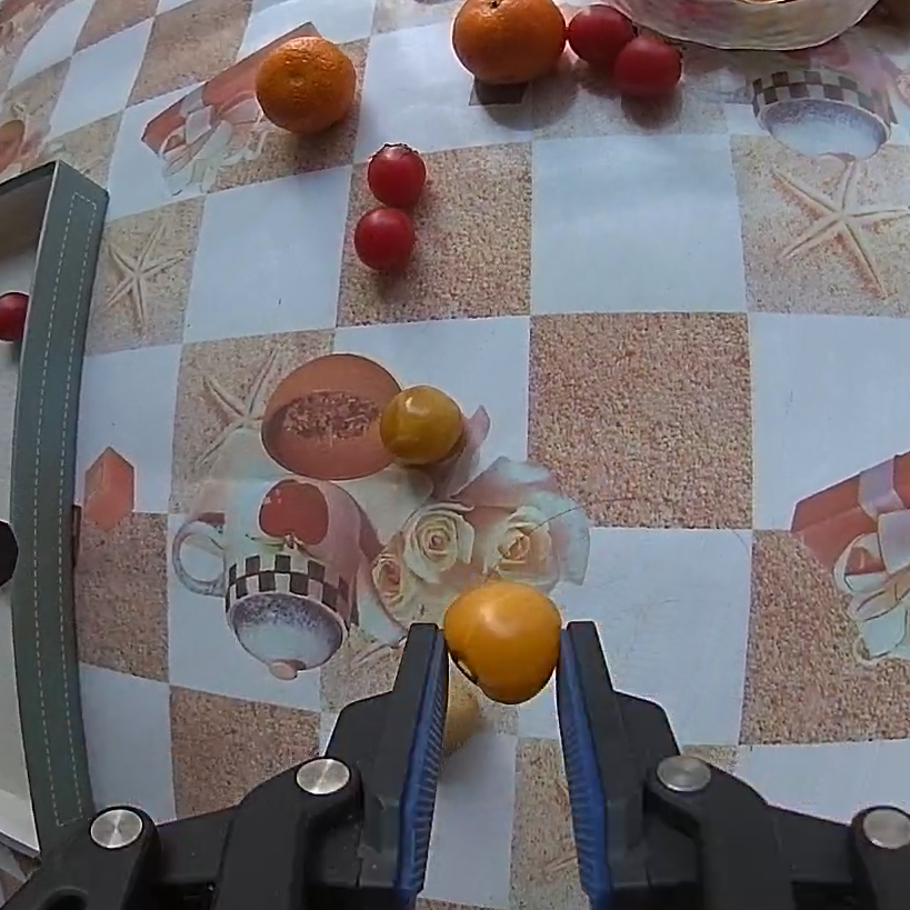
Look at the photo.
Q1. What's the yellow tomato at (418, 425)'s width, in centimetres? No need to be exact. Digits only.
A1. 2

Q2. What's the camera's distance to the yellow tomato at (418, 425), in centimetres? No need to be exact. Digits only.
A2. 19

